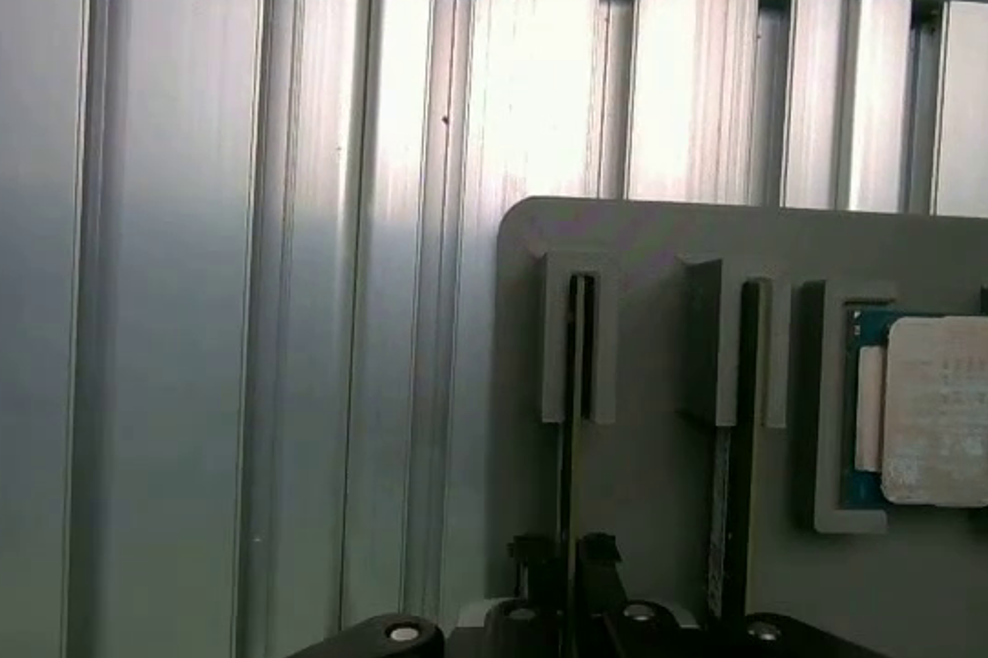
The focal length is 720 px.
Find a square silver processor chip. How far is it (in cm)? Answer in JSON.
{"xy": [961, 412], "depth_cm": 16.1}
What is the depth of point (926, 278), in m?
0.174
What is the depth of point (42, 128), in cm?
16.6
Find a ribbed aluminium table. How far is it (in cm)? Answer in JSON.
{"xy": [220, 344], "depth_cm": 17.0}
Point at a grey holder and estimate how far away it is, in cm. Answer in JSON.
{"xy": [656, 269], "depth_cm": 17.0}
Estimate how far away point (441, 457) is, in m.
0.174
